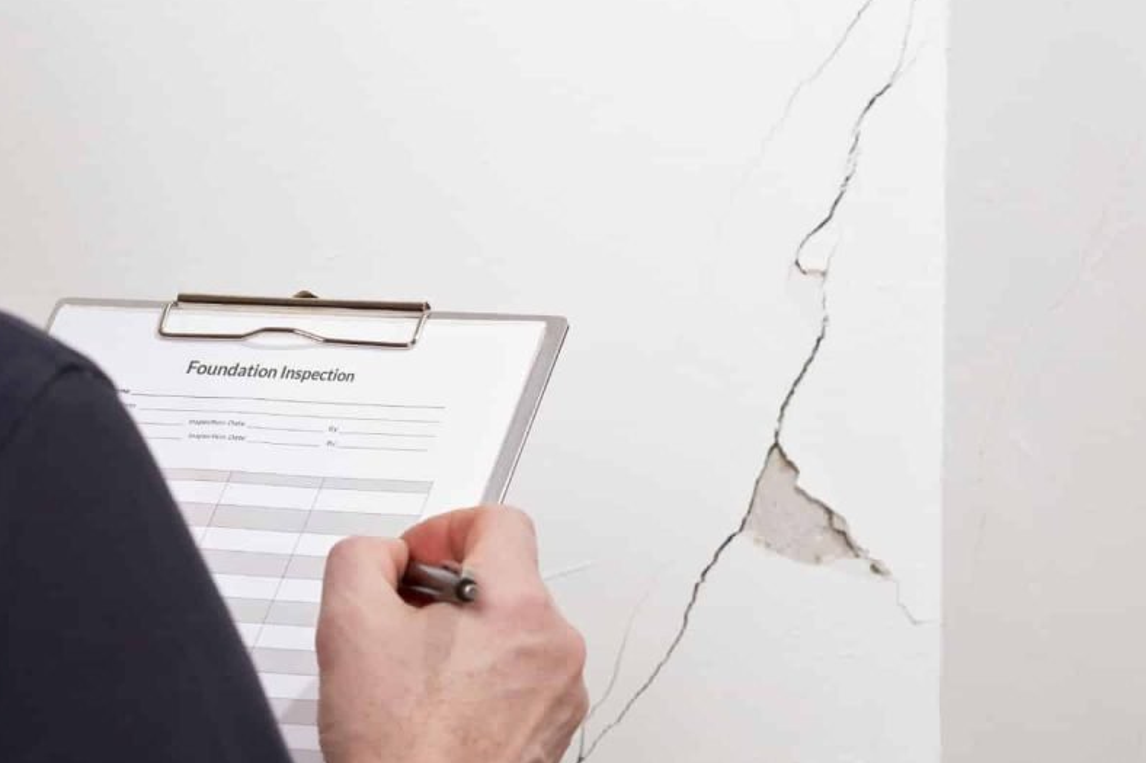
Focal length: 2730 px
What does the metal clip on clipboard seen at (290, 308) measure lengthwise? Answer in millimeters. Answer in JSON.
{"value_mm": 124}
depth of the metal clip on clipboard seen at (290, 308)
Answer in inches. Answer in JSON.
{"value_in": 50.2}
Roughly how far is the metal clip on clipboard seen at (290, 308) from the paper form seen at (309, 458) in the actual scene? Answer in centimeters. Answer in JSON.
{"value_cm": 8.3}
